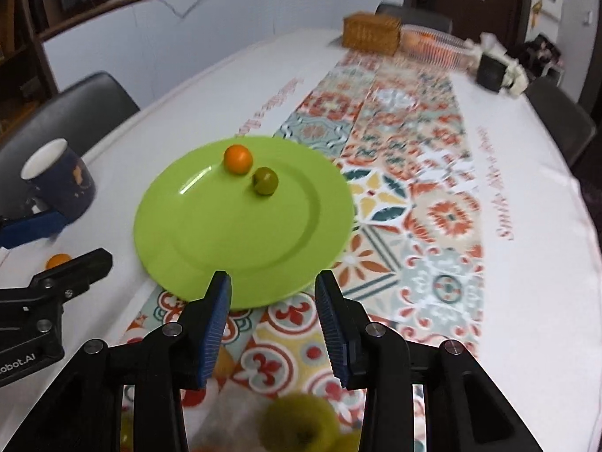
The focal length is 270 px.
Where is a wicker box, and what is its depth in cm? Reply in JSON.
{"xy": [368, 32], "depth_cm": 61.8}
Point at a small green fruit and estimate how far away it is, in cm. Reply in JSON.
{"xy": [265, 180], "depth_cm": 27.6}
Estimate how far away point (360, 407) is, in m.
0.15
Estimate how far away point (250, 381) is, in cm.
17.0
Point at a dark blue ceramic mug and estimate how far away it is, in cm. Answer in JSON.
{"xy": [59, 176], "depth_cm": 24.5}
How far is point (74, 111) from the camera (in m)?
0.40
